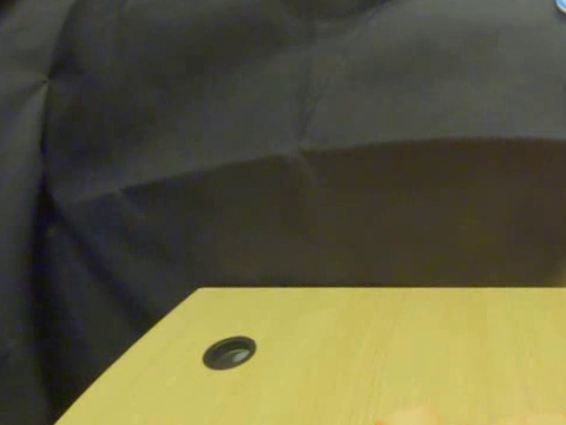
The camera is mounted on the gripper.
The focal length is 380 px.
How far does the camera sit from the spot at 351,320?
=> 34.9 centimeters
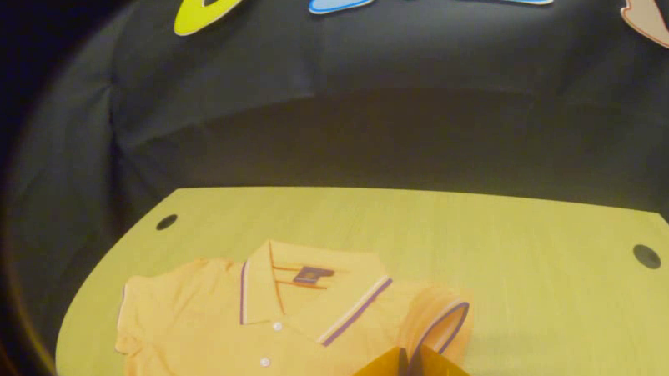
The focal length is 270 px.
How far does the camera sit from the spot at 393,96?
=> 35.8 centimeters
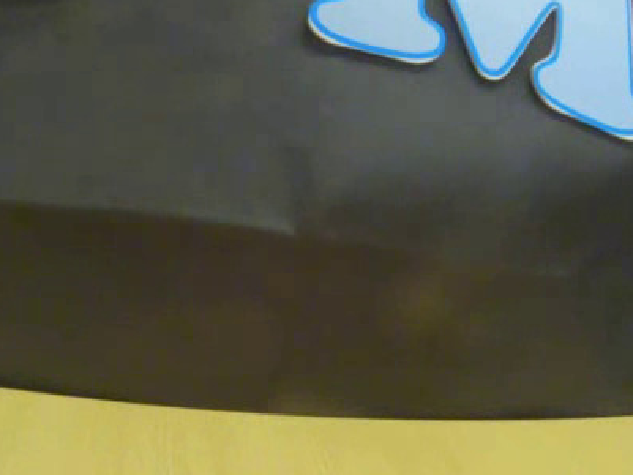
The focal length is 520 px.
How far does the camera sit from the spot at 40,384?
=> 37.4 centimeters
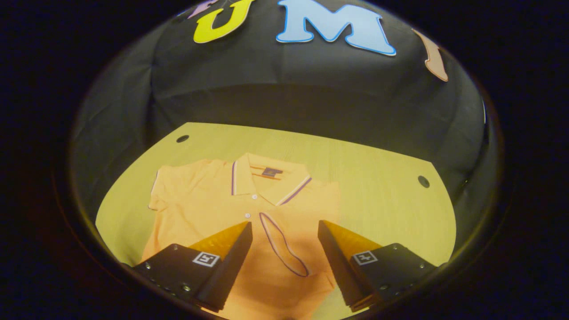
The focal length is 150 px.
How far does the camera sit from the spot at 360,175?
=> 30.5 centimeters
